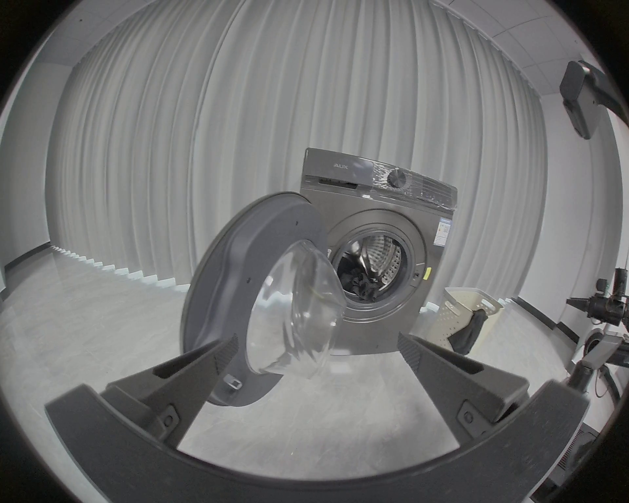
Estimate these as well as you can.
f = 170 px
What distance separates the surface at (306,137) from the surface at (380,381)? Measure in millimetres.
1227 millimetres
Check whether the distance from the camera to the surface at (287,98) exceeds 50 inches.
no
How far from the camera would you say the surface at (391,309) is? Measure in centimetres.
67.7 centimetres
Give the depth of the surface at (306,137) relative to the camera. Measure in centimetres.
78.7 centimetres
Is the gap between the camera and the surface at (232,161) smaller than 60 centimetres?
no
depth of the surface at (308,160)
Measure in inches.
16.7 inches
